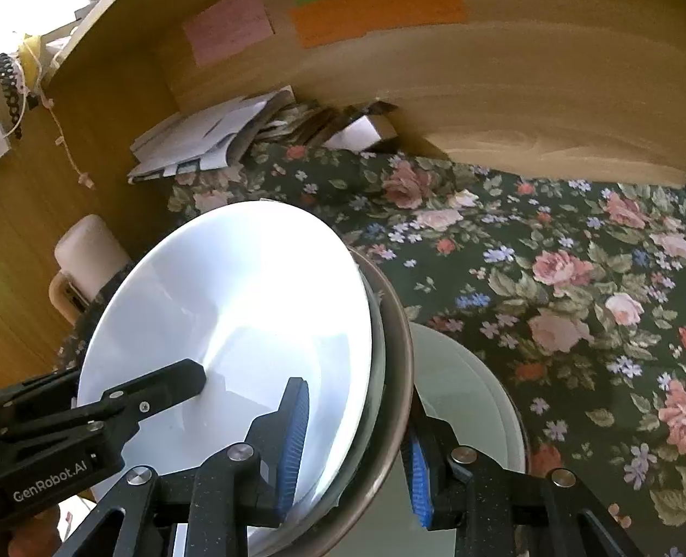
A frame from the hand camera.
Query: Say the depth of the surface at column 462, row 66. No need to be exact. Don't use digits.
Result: thirty-one centimetres
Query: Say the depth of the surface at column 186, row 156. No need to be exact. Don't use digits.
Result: thirty-three centimetres
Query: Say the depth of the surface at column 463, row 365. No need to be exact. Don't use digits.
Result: eighteen centimetres
